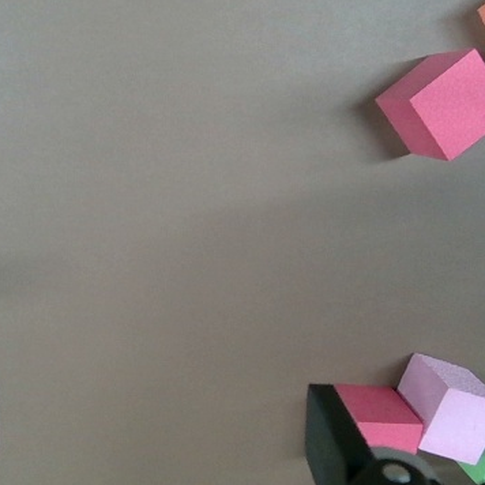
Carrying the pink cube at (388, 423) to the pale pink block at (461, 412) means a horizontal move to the right in the frame.
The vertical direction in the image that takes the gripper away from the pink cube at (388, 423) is up.
